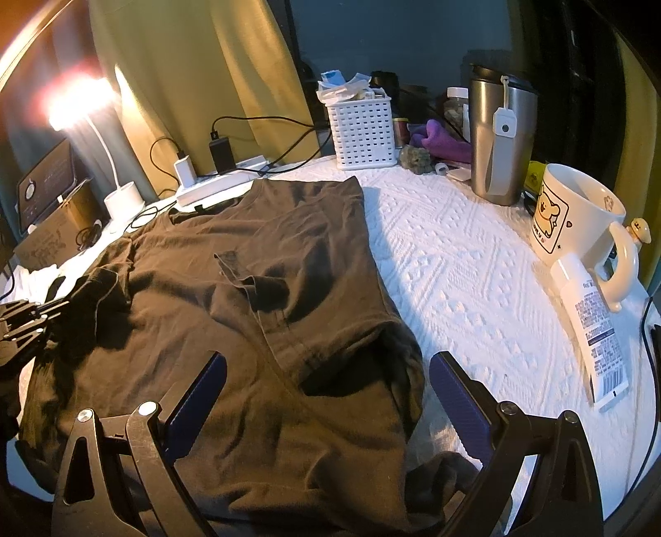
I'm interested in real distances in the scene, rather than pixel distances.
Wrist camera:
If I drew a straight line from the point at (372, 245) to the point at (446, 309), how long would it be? 96 mm
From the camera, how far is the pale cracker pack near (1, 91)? No pale cracker pack in view
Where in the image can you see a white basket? (364, 132)
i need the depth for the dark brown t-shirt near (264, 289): 196 mm
